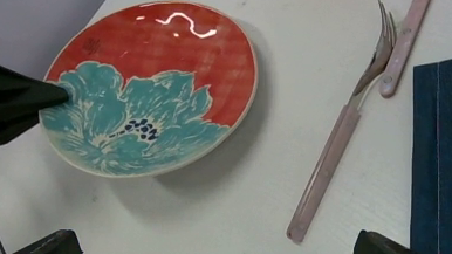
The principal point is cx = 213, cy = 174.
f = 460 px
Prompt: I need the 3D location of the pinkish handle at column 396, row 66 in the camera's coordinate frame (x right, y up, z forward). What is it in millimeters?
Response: [144, 86, 362]

